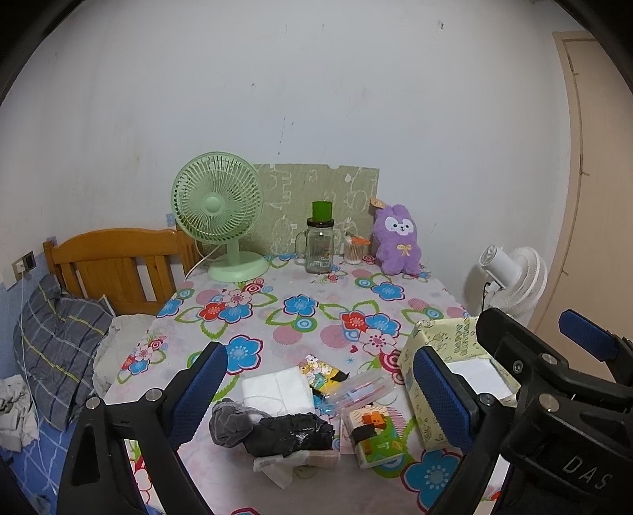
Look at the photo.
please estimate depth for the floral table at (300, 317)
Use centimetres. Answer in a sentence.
The z-distance from the camera to the floral table at (300, 317) is 49 centimetres.
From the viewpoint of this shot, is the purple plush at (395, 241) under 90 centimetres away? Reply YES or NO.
YES
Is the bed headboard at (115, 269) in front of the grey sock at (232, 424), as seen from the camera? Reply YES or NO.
NO
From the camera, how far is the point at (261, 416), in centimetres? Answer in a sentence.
From where the picture was taken, the point at (261, 416) is about 25 centimetres away.
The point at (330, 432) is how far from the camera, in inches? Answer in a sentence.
From where the picture was taken, the point at (330, 432) is about 9 inches away.
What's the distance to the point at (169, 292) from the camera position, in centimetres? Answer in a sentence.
Looking through the camera, the point at (169, 292) is about 77 centimetres away.
